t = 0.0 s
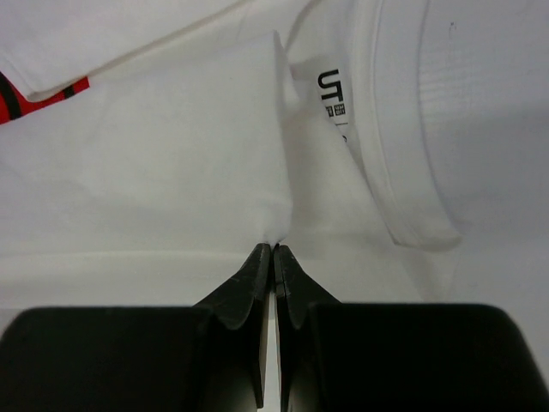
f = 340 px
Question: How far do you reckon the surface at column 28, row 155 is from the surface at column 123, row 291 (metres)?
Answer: 0.086 meters

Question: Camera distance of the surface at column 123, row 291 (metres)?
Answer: 0.185 meters

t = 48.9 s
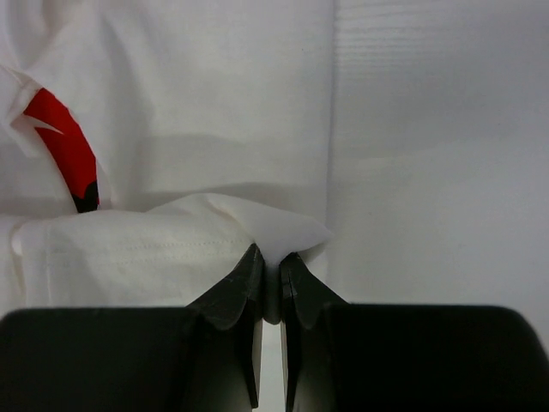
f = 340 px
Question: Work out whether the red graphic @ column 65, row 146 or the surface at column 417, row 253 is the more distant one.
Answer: The surface at column 417, row 253

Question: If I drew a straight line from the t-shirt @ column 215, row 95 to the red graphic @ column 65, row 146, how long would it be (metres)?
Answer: 0.084 meters

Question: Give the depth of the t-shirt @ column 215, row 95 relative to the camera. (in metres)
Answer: 0.160 meters

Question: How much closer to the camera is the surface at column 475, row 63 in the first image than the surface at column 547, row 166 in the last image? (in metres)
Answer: 0.039 meters

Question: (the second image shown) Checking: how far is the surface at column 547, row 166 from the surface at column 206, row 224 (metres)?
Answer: 0.193 meters

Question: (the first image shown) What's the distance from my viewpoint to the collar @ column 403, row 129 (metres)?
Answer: 0.163 meters

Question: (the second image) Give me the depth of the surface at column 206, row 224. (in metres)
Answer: 0.156 meters

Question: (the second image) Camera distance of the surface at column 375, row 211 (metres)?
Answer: 0.197 meters

